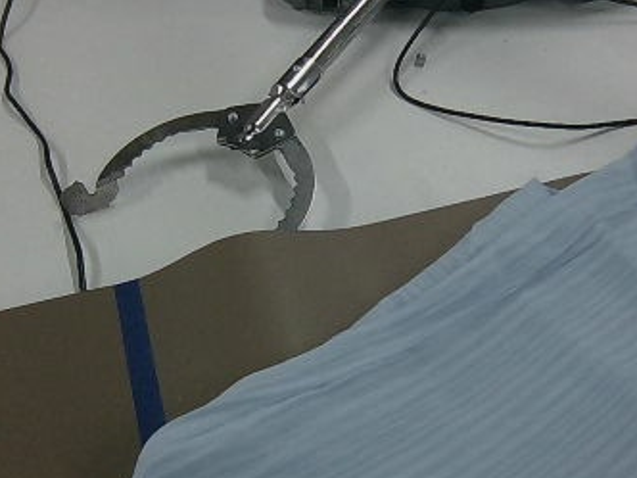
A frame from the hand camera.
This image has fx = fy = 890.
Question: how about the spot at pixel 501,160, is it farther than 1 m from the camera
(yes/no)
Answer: No.

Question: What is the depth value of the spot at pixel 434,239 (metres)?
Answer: Approx. 0.378 m.

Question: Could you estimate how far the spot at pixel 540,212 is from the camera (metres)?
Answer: Approx. 0.363 m.

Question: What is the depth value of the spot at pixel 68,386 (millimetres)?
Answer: Approx. 331 mm.

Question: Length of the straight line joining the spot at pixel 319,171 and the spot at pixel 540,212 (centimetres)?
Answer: Approx. 22.9 cm.

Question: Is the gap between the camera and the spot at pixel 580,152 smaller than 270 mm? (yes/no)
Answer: No.

